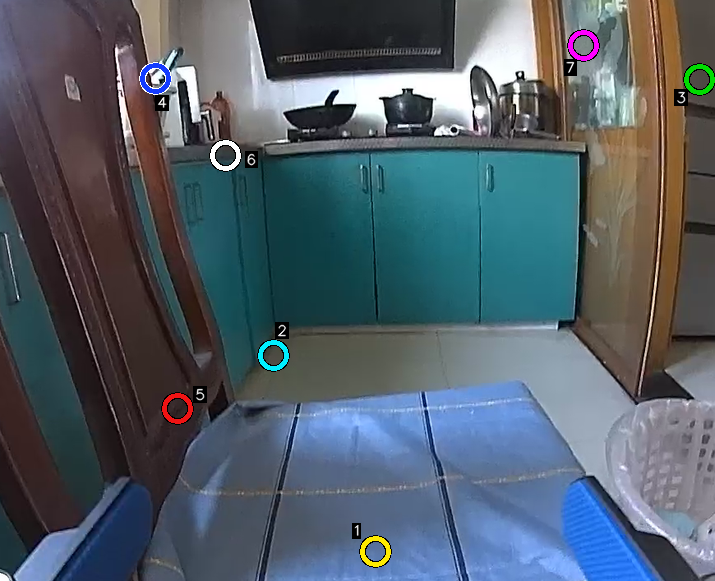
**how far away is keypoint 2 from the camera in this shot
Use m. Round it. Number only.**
1.9

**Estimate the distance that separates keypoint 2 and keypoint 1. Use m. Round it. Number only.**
1.5

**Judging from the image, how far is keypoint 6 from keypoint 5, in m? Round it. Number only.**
1.1

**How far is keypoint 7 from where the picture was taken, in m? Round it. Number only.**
1.7

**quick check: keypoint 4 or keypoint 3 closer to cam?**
keypoint 4

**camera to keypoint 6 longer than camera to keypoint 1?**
Yes

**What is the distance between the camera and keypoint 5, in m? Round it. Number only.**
0.5

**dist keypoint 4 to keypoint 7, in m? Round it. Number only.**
1.6

